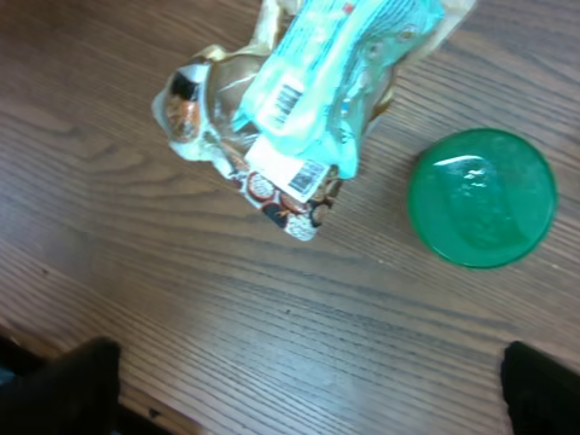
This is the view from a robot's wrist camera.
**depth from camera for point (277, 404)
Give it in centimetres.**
30.4 cm.

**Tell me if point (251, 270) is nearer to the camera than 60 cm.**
Yes.

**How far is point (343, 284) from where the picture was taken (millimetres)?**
281 mm.

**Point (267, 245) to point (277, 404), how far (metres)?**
0.124 m.

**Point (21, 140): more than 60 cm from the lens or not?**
No.

